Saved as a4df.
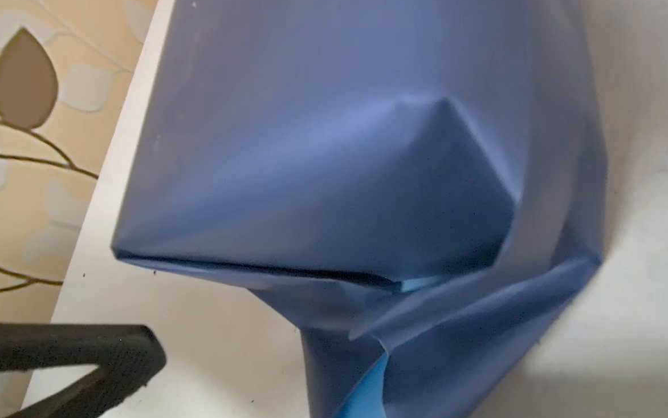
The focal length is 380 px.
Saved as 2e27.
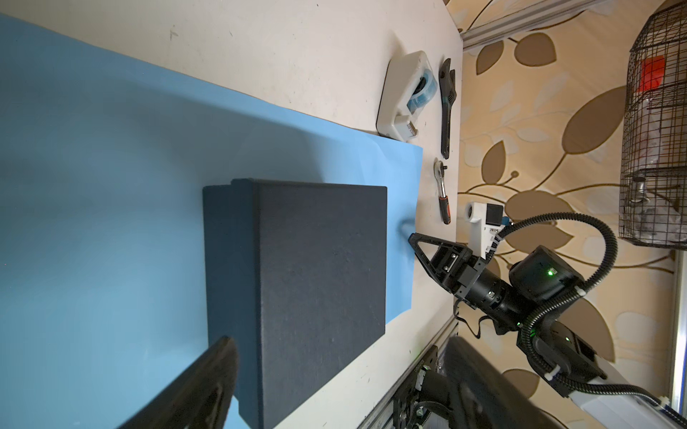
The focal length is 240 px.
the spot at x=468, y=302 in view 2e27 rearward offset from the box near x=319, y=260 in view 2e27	222 mm.
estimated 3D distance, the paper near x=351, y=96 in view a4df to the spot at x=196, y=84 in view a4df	65 mm.
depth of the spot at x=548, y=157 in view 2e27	594 mm.
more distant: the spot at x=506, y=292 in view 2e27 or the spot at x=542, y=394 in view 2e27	The spot at x=542, y=394 in view 2e27.
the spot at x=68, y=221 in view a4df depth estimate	592 mm.
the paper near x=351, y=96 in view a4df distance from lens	67 mm.
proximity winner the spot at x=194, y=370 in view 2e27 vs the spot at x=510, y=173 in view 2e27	The spot at x=194, y=370 in view 2e27.
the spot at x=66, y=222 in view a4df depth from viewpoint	591 mm.
